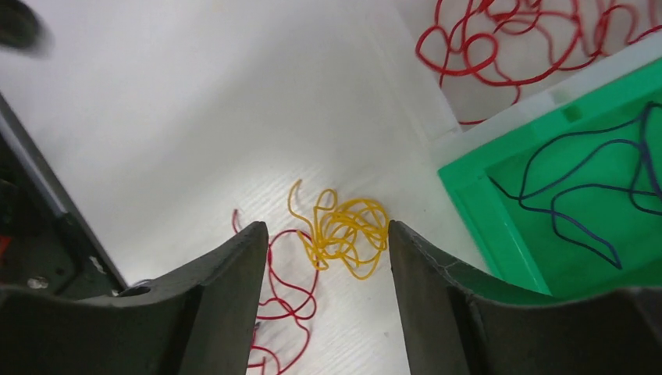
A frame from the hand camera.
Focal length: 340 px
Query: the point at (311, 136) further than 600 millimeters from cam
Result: Nope.
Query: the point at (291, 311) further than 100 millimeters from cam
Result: Yep.
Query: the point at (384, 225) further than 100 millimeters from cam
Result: Yep.
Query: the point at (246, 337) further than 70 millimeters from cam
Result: Yep.
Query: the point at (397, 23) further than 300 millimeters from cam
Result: Nope.
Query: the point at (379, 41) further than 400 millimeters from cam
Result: Nope.
